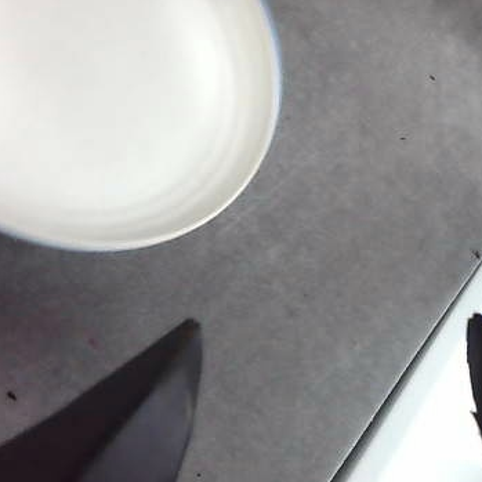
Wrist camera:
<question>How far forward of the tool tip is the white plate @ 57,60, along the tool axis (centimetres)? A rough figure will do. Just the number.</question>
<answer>21</answer>
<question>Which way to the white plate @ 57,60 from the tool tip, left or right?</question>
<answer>left</answer>
